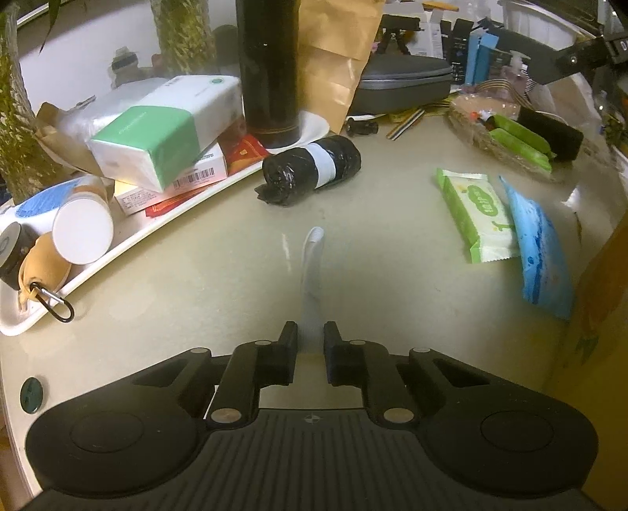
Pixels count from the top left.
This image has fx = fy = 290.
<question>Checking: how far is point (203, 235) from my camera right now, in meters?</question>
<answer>It's about 0.225 m away.</answer>
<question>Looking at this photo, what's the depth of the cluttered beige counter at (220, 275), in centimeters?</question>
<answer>20.0 cm.</answer>
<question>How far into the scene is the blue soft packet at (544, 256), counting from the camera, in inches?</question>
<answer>Maybe 6.6 in.</answer>
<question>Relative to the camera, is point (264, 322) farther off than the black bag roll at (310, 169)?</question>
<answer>no</answer>
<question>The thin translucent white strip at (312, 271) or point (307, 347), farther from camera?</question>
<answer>My answer is the thin translucent white strip at (312, 271).</answer>
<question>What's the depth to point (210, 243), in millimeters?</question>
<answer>Estimated at 218 mm.</answer>
